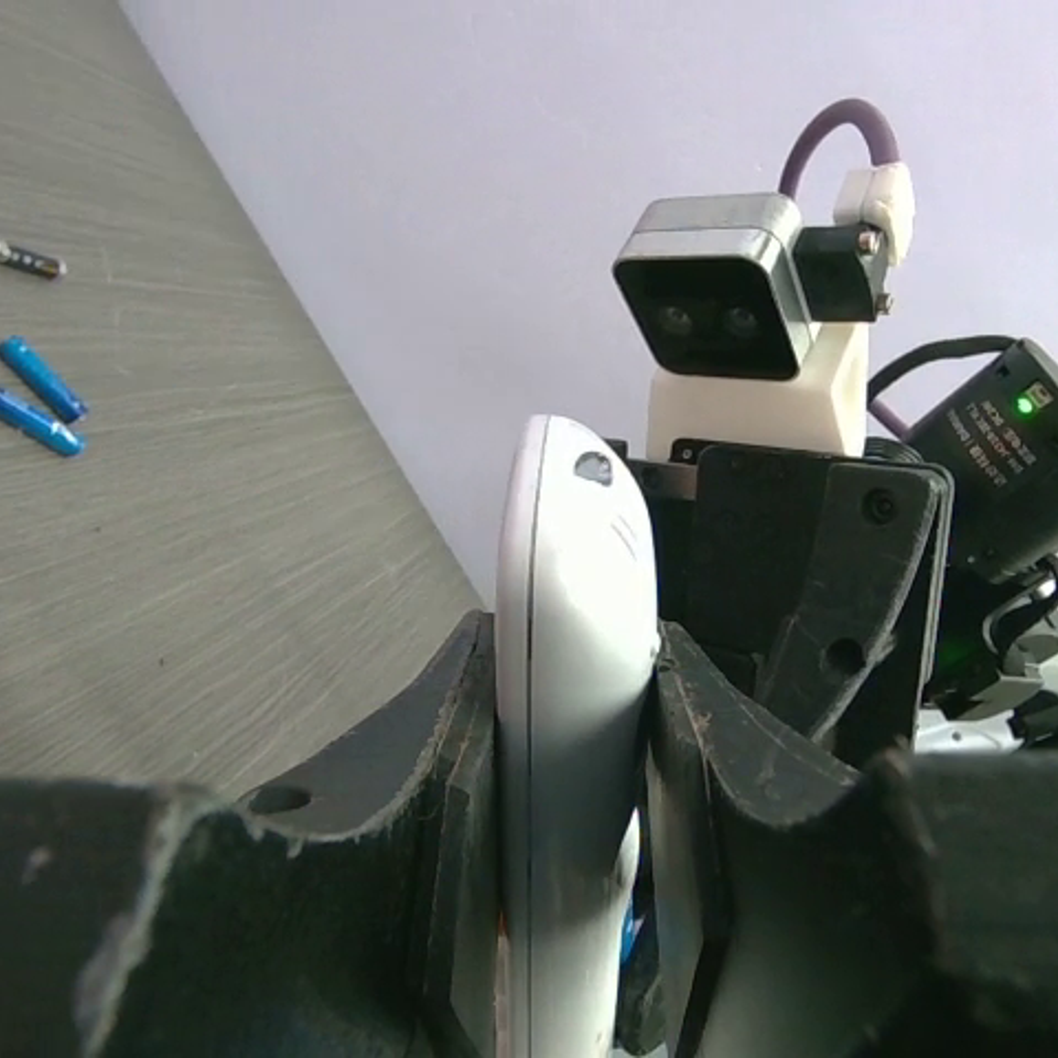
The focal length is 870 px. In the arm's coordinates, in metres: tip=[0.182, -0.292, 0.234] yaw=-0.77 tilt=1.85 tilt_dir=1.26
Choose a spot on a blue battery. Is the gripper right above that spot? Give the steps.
Blue battery: pixel (25, 362)
Spot straight below the gripper: left of the picture
Gap right in the picture ≈ -0.143 m (measured parallel to the ground, though from here the point appears right of the landing spot)
Gap up in the picture ≈ 0.248 m
Picture right, in the arm's axes = (cos(yaw), sin(yaw)) = (cos(-0.77), sin(-0.77)) = (0.718, -0.696)
Picture up, in the arm's axes = (-sin(yaw), cos(yaw)) = (0.696, 0.718)
Move = gap right × picture right + gap up × picture up = -0.143 × (0.718, -0.696) + 0.248 × (0.696, 0.718) = (0.070, 0.278) m
Goal = tip + move = (0.182, -0.292) + (0.070, 0.278) = (0.252, -0.014) m
Length of the move = √(0.070² + 0.278²) = 0.287 m
Lined up (within 0.02 m)? 0.287 ≥ 0.02, so no
